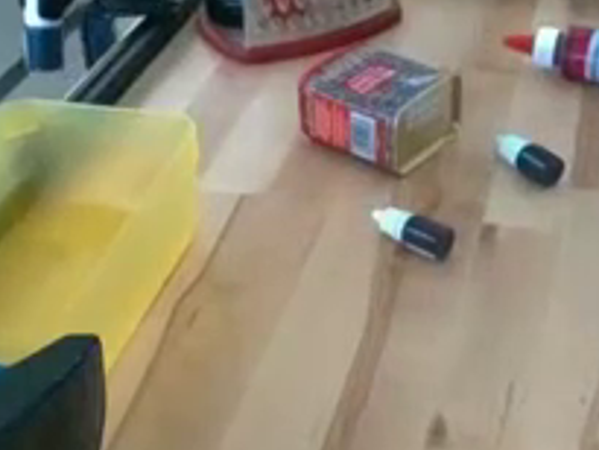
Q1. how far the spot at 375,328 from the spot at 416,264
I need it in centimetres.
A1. 4.3

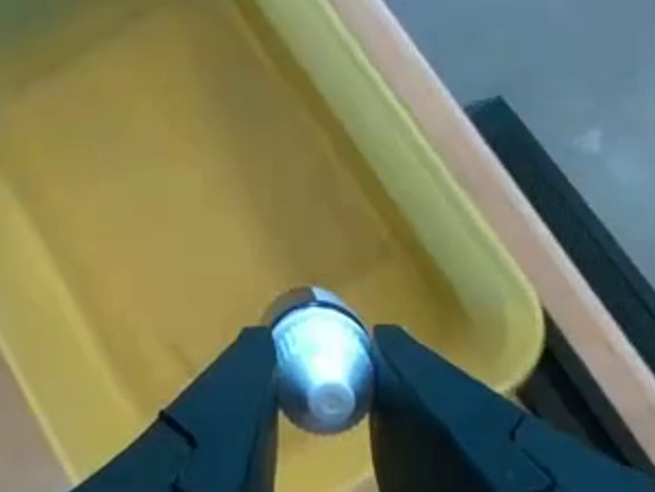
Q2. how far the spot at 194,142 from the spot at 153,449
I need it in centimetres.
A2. 20.5

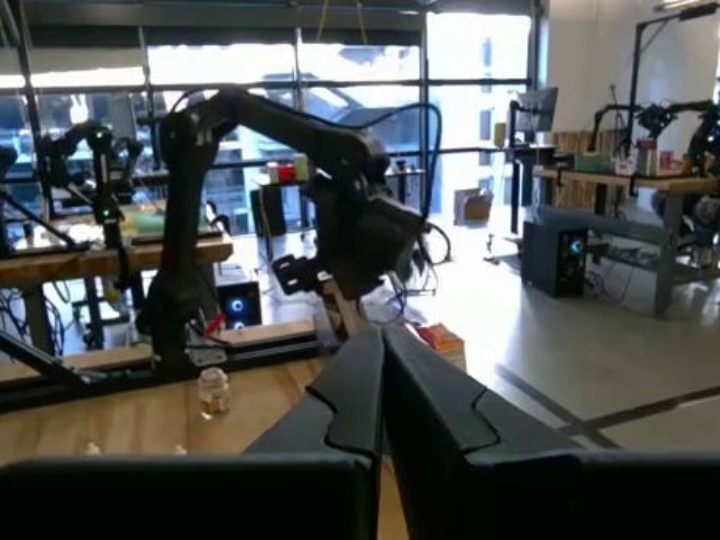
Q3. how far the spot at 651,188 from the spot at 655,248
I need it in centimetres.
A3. 56.1

